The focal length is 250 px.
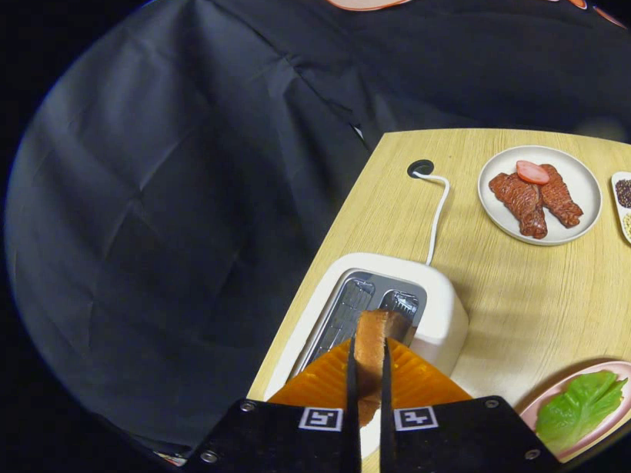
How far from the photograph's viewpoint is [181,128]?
57.1cm

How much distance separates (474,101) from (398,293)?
618 mm

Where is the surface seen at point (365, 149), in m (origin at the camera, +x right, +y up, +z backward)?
(0.166, 0.360, -0.848)

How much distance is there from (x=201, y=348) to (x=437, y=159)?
885 millimetres

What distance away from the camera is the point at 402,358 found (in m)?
0.108

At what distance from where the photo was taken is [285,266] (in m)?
0.884

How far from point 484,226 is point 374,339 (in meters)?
0.296

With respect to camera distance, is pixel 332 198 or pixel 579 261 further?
pixel 332 198

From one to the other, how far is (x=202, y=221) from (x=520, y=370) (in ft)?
2.546

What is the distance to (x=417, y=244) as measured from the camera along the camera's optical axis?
0.368 m

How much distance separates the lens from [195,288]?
0.677 m

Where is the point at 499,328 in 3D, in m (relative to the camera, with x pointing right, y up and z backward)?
(0.214, -0.130, -0.227)

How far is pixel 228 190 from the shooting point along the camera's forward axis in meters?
0.716

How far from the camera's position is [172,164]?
585mm

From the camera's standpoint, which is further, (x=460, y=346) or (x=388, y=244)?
(x=388, y=244)

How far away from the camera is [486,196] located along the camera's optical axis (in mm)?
315

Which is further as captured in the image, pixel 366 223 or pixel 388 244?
pixel 366 223

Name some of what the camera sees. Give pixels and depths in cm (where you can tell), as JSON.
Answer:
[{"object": "white cable", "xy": [438, 214]}, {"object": "leafy greens", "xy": [579, 407]}, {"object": "pink plate", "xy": [621, 373]}, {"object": "white toaster", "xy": [444, 314], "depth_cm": 14.1}]
